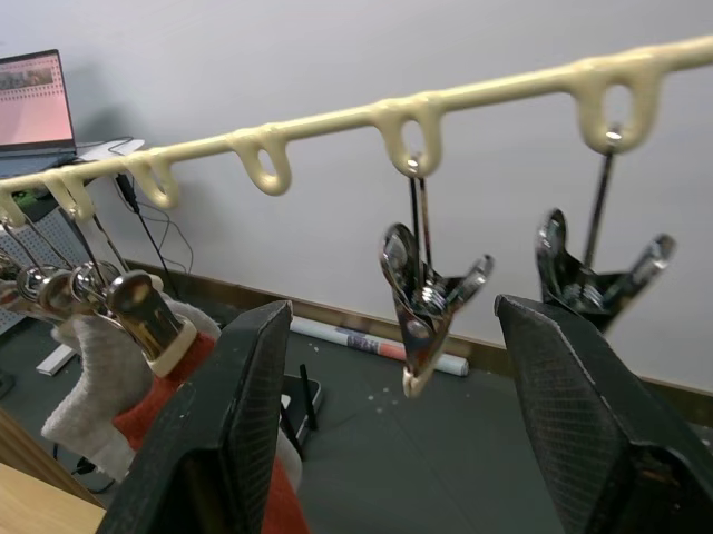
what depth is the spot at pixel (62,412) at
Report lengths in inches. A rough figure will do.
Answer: 8 in
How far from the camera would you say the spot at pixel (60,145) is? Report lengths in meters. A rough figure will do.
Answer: 1.09 m
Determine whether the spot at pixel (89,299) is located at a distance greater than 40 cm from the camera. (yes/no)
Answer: no
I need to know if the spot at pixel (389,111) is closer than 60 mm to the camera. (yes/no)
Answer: no
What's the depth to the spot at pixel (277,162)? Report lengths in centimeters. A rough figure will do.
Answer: 15 cm
